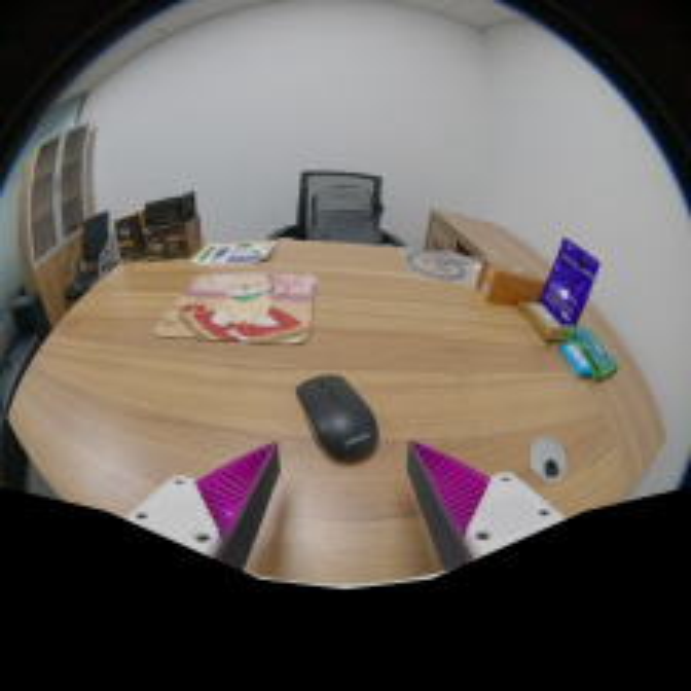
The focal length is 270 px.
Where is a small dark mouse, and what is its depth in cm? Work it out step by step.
Pixel: (343, 427)
Edge pixels: (312, 429), (362, 404)
Apparent size = sqrt((362 - 312)^2 + (429 - 404)^2) = 56 px
Physical size: about 5.4 cm
Depth = focal length * physical size / apparent size = 270 * 5.4 / 56 = 26.0 cm
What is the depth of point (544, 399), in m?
0.317
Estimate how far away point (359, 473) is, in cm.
23.4
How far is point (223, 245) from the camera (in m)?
0.646
